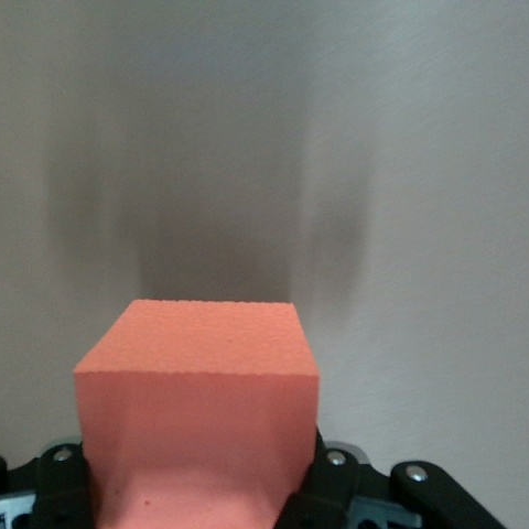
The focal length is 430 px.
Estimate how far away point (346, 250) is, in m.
0.189
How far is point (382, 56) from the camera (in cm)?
17.6
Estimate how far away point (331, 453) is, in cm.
11.6
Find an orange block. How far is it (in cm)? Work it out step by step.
Position in the image: (196, 391)
Edges: (79, 414), (315, 414)
Size in pixels = 315 - 79 = 236 px
Real size ≈ 5.9 cm
Depth = focal length * real size / size in pixels = 430 * 5.9 / 236 = 10.8 cm
